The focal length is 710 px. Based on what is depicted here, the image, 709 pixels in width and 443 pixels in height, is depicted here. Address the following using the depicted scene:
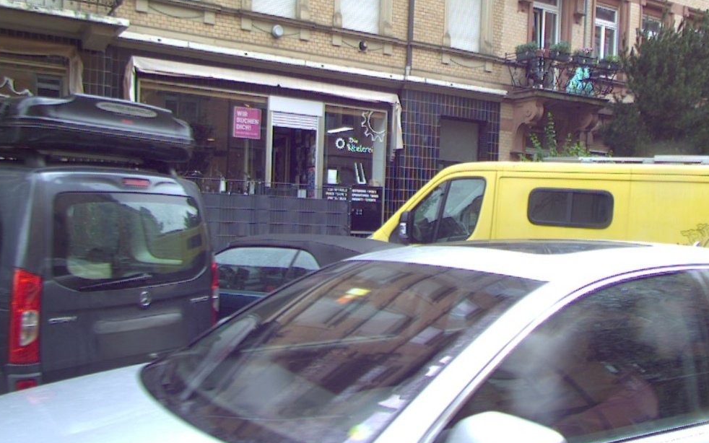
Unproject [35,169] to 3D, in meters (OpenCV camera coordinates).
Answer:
(-1.73, -0.27, 3.86)

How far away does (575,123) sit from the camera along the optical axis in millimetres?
18804

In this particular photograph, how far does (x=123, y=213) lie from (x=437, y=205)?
3729 mm

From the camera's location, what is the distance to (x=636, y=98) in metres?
16.4

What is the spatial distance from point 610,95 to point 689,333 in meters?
16.5

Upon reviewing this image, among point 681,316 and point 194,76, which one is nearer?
point 681,316

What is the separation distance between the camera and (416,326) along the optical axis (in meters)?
3.34

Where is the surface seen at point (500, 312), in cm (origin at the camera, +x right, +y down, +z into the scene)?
(41, 24, 197)

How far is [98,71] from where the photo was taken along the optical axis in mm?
13018

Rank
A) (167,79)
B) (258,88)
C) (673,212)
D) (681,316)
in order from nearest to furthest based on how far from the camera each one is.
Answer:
(681,316) < (673,212) < (167,79) < (258,88)

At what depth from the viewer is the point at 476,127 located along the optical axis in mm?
17914

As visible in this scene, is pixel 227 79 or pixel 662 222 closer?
pixel 662 222

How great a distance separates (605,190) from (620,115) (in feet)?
34.3

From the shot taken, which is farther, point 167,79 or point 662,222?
point 167,79

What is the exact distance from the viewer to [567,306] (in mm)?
1920

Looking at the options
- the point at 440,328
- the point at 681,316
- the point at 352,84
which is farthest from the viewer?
the point at 352,84

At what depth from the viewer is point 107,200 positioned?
432 centimetres

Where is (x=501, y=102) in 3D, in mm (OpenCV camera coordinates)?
(3696, -2887, 18010)

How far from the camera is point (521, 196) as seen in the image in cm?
722

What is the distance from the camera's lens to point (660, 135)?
1646 cm

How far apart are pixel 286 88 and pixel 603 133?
26.1 feet

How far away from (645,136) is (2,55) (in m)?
14.1

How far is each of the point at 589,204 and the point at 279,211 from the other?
542 centimetres
